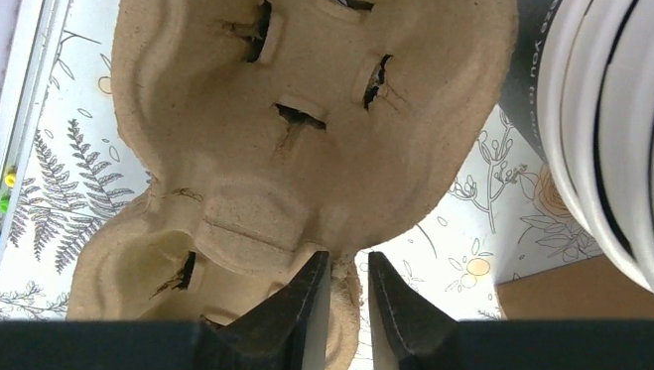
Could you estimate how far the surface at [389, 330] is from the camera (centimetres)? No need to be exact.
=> 8 cm
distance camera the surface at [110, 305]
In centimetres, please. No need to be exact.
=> 15 cm
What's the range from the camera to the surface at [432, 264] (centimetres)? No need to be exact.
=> 23 cm
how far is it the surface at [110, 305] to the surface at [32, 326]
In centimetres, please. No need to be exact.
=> 13 cm
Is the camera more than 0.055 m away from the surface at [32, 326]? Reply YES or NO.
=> NO
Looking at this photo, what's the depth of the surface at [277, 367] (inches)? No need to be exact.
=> 2 in
